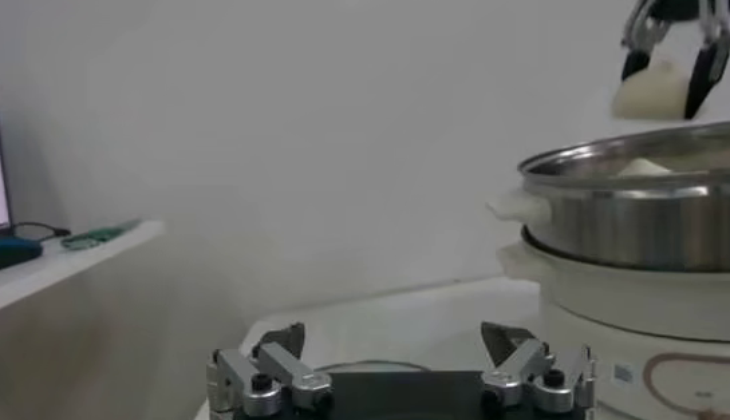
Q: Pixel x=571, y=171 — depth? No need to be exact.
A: 52 centimeters.
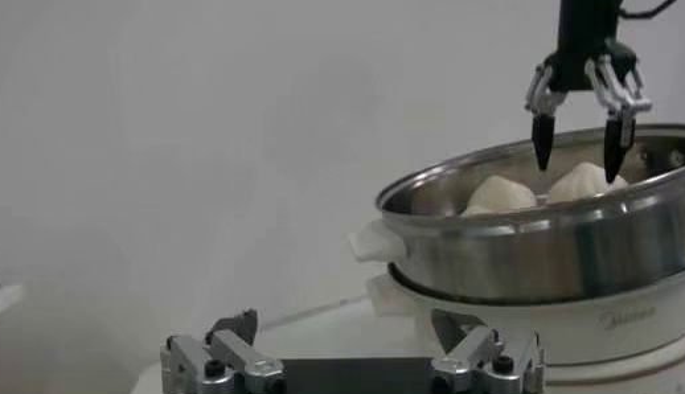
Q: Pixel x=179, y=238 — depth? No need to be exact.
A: 69 centimeters.
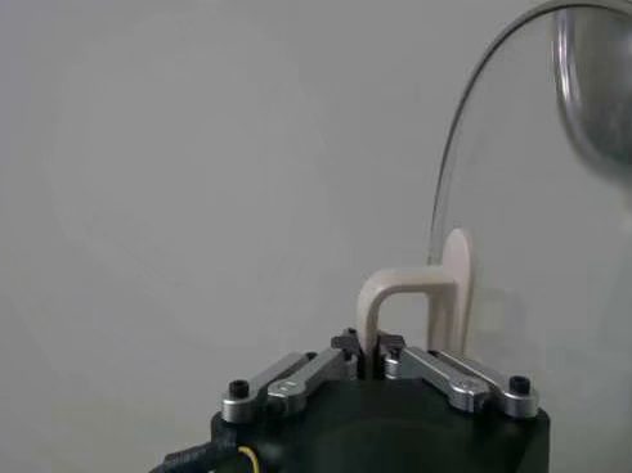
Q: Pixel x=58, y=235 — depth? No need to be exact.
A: 62 centimeters.
